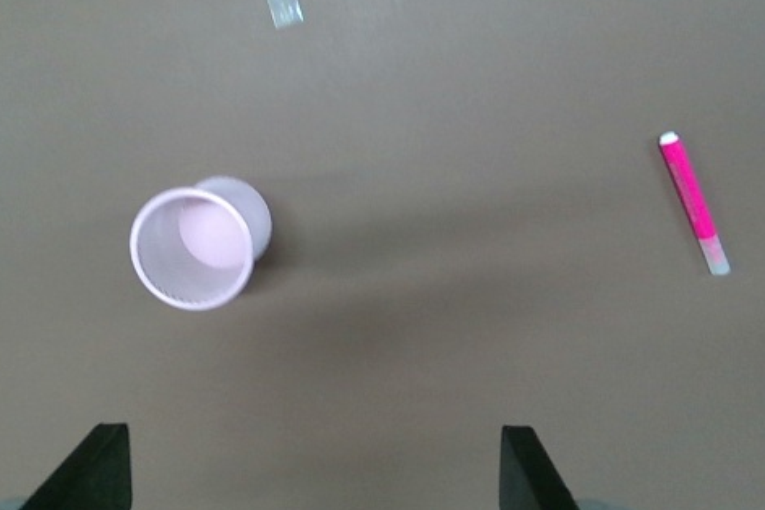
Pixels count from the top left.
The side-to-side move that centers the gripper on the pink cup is 5.0 inches left.
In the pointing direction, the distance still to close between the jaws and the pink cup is 14.9 inches.
